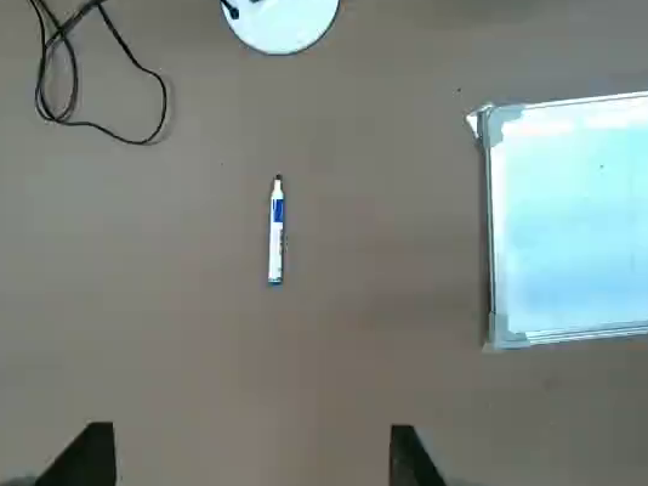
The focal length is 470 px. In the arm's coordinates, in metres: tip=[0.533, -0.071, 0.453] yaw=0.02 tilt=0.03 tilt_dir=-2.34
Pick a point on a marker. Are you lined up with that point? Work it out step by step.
Marker: at (277, 231)
Going straight down, the gripper lands at: (287, 266)
Offset right in the picture ≈ -0.012 m
Offset up in the picture ≈ 0.045 m
Picture right, in the arm's axes = (cos(yaw), sin(yaw)) = (cos(0.02), sin(0.02)) = (1.000, 0.020)
Picture up, in the arm's axes = (-sin(yaw), cos(yaw)) = (-0.020, 1.000)
Move = offset right × picture right + offset up × picture up = -0.012 × (1.000, 0.020) + 0.045 × (-0.020, 1.000) = (-0.013, 0.045) m
Target = tip + move = (0.533, -0.071) + (-0.013, 0.045) = (0.520, -0.026) m
Distance to move = √((-0.013)² + 0.045²) = 0.047 m
Lined up (within 0.02 m)? 0.047 ≥ 0.02, so no
